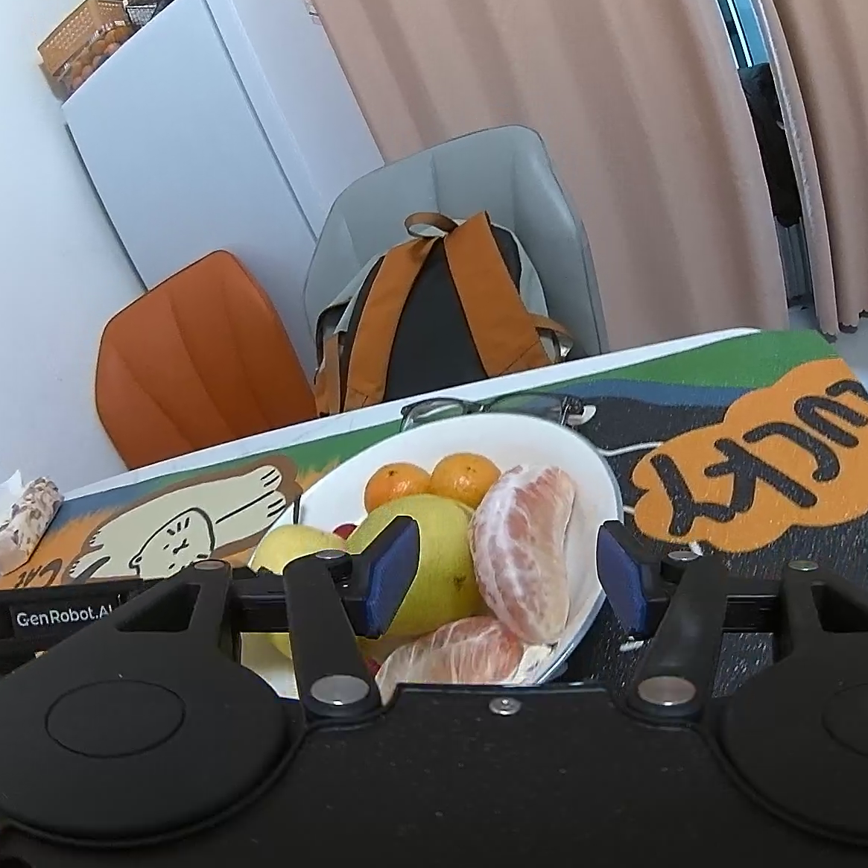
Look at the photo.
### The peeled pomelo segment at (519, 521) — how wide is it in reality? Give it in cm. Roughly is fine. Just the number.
4

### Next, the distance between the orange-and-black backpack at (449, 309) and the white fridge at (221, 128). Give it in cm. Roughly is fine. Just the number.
69

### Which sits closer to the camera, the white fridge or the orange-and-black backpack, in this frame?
orange-and-black backpack

